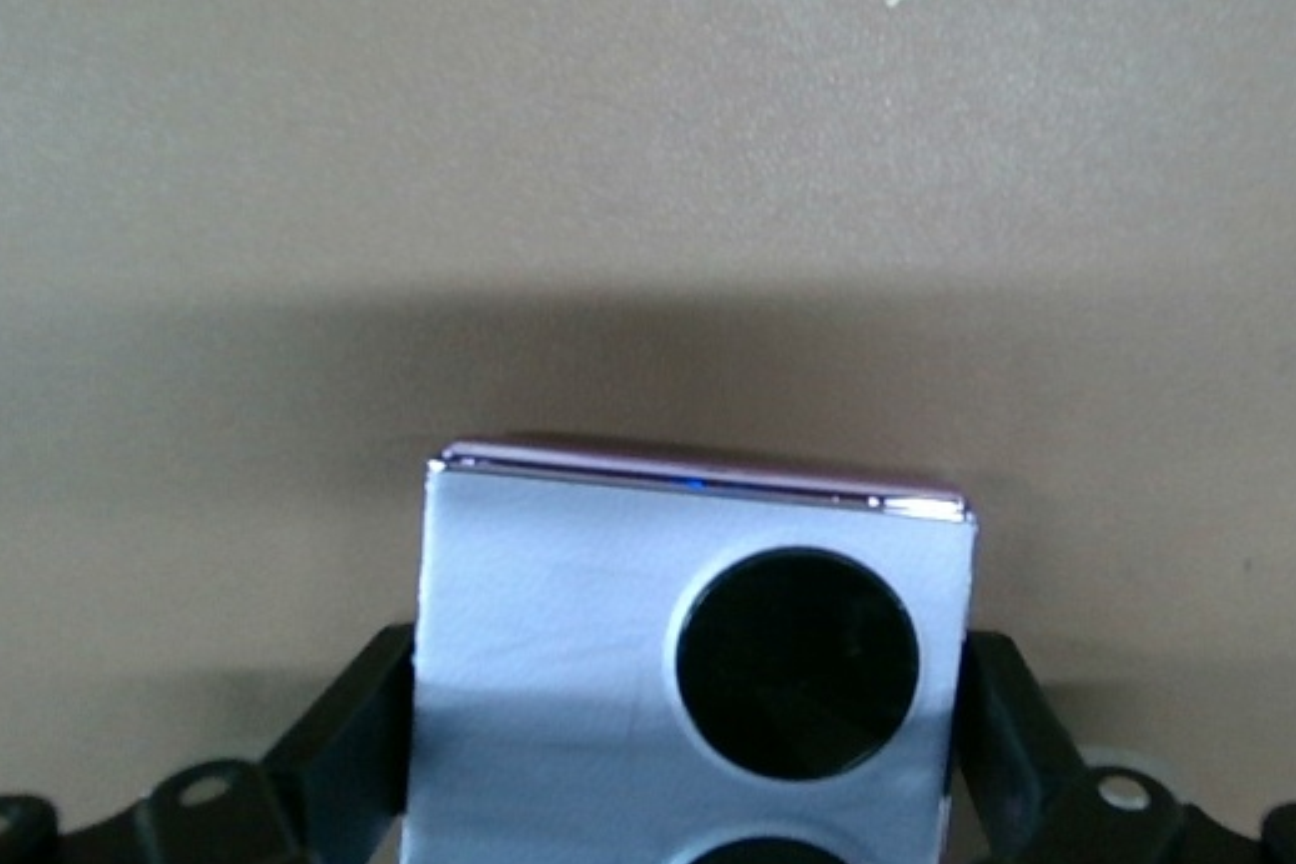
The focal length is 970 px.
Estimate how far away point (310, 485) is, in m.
0.143
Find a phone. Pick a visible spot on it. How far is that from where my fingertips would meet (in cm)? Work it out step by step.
Where the fingertips would meet: pixel (698, 653), depth ≈ 16.4 cm
Phone: pixel (687, 652), depth ≈ 12.8 cm
Forward = object depth − fingertip depth = 12.8 − 16.4 = -3.6 cm
Right of the fingertips ≈ 0.1 cm
Down from the fingertips ≈ -1.4 cm
Distance = √(forward² + right² + down²) = √((-3.6)² + 0.1² + (-1.4)²) = 3.9 cm
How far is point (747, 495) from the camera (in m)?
0.128
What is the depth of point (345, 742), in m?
0.122
